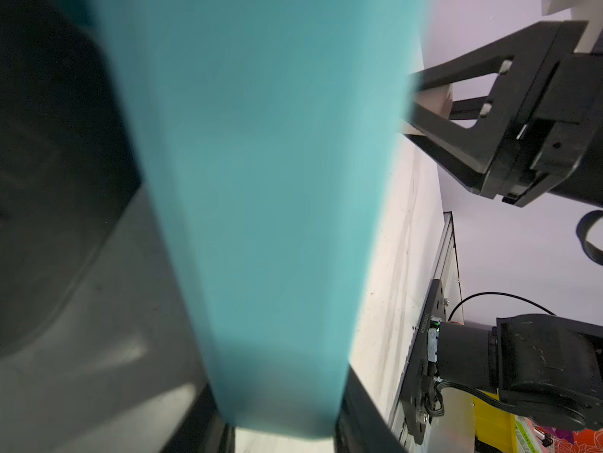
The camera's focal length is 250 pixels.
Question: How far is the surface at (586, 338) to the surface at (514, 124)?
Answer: 0.259 meters

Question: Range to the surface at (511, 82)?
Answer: 0.134 meters

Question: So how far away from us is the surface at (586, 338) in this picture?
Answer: 0.265 meters

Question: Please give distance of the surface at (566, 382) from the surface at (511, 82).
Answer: 0.253 meters

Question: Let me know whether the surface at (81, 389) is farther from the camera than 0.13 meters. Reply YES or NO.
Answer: NO

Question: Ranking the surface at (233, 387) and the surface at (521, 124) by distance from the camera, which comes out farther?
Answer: The surface at (521, 124)

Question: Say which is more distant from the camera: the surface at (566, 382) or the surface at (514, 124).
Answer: The surface at (566, 382)

